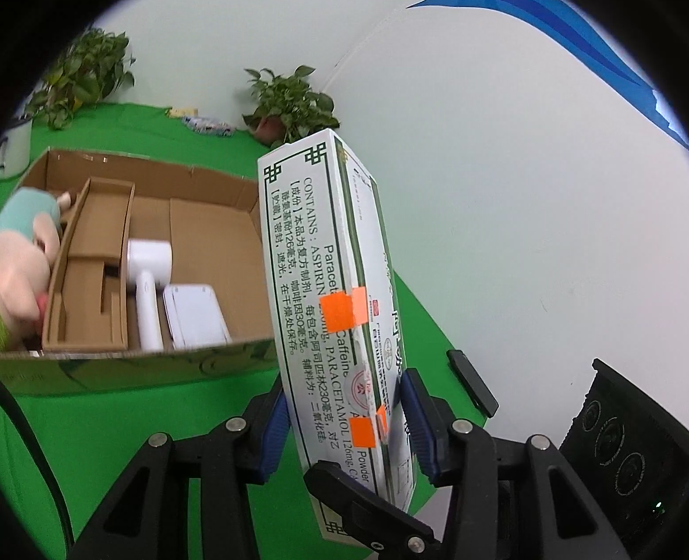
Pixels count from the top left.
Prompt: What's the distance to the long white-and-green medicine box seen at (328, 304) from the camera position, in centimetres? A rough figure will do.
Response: 9 cm

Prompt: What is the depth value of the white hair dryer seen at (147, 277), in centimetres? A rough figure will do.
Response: 24 cm

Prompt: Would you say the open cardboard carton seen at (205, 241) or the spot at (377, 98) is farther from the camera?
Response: the spot at (377, 98)

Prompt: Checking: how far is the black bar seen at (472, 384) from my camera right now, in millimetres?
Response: 539 mm

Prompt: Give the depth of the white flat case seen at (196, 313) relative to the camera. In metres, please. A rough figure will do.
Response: 0.27 m

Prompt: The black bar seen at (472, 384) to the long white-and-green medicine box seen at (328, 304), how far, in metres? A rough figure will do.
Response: 0.58 m

